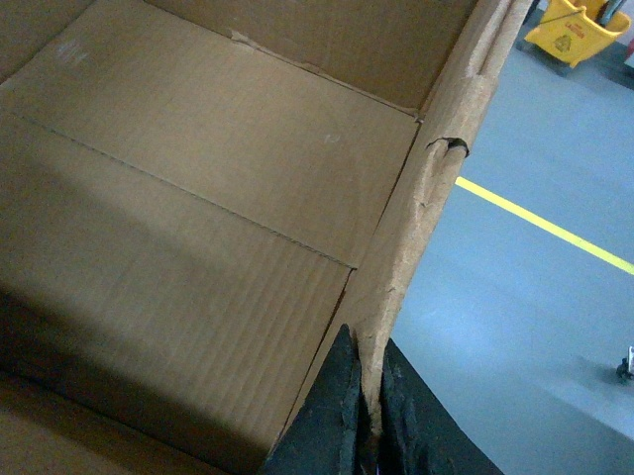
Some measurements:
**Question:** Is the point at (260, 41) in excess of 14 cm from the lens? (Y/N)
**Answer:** Y.

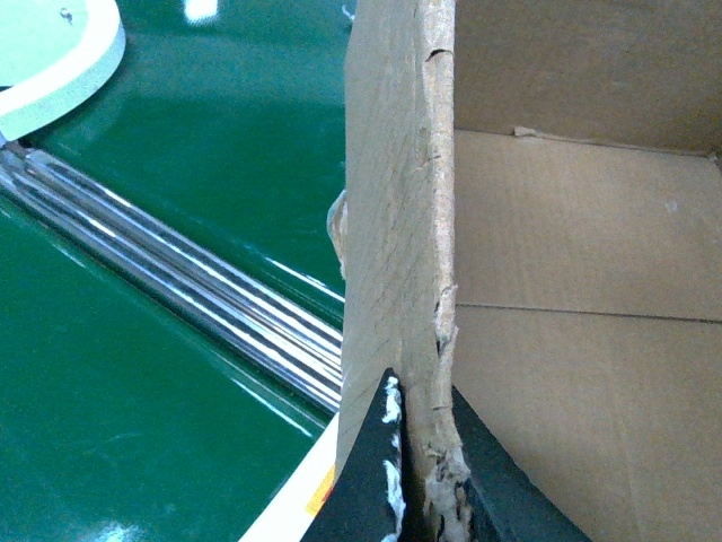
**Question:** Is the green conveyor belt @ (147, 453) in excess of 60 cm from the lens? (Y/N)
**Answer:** N.

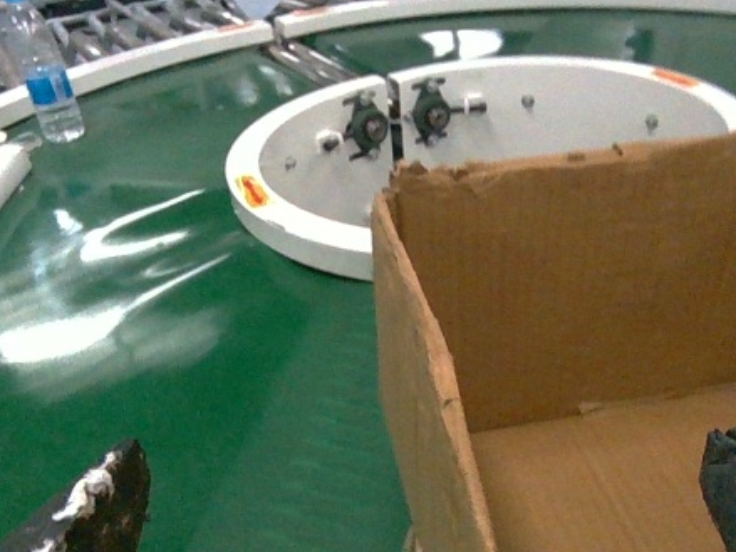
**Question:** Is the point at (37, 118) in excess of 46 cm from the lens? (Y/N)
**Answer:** Y.

